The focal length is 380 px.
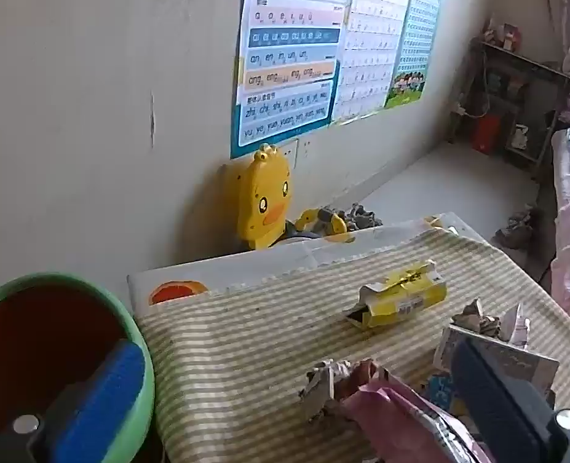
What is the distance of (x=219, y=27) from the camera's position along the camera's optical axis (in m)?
0.602

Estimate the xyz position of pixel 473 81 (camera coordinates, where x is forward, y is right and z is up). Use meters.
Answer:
(2.133, 1.230, 0.996)

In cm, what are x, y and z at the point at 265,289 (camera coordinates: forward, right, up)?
(42.9, -2.2, -6.6)

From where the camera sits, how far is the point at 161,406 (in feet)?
0.944

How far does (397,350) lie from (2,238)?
56.2cm

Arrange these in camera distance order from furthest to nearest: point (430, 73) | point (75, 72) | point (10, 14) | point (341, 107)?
1. point (430, 73)
2. point (341, 107)
3. point (75, 72)
4. point (10, 14)

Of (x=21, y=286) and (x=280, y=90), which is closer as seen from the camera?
(x=21, y=286)

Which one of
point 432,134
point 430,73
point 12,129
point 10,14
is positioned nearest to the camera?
point 10,14

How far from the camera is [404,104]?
1.459 metres

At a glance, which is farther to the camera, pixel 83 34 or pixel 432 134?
pixel 432 134

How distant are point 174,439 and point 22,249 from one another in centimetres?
42.4

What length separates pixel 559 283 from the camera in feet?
1.855

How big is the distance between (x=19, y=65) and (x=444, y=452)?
1.940ft

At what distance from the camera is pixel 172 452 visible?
9.81 inches

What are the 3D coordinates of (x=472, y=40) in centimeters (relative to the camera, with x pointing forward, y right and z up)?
(189.2, 113.3, 117.7)

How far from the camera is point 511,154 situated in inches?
84.27

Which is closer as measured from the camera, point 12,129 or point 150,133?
point 12,129

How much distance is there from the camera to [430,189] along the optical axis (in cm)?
167.9

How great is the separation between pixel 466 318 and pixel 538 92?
249.0cm

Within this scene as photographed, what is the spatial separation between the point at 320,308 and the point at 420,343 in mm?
119

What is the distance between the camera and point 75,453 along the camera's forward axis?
2.45 inches

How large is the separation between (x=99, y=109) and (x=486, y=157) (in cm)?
229.9

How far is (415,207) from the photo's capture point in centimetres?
153.4
